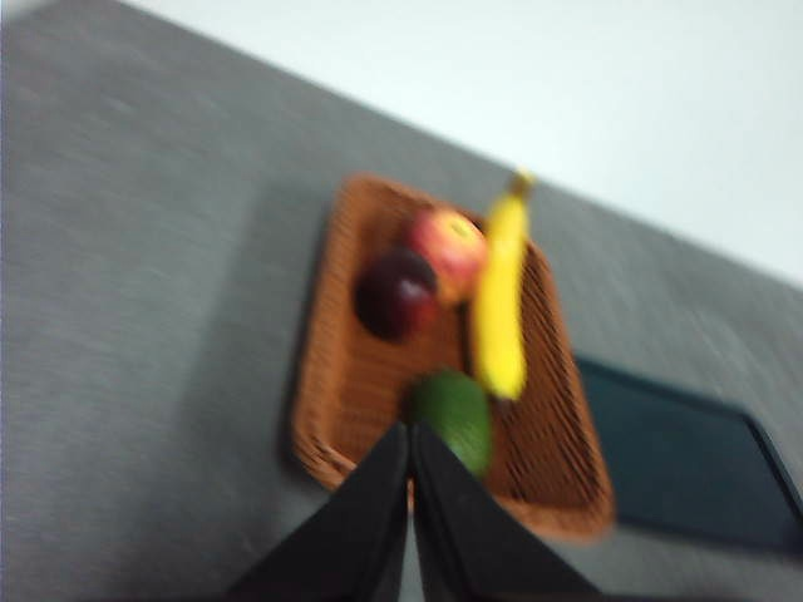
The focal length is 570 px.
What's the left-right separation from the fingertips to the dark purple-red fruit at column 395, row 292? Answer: 0.5 in to the left
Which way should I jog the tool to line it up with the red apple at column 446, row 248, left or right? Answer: right
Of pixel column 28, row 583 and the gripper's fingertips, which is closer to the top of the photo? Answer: the gripper's fingertips
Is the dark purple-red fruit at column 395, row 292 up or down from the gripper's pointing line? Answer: down
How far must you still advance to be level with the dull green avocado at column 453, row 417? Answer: 7.2 in
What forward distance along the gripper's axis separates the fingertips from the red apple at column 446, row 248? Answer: 12.5 in
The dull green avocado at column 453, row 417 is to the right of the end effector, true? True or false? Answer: true
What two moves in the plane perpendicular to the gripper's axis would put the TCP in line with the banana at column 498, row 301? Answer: 2.7 in to the right, 3.5 in down
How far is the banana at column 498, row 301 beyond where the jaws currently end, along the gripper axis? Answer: 12.6 in
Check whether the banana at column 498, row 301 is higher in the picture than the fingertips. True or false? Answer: true
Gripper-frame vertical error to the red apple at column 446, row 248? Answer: 1.7 in down
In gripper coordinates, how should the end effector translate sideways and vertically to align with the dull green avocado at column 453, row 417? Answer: 0.9 in to the right, 4.3 in down
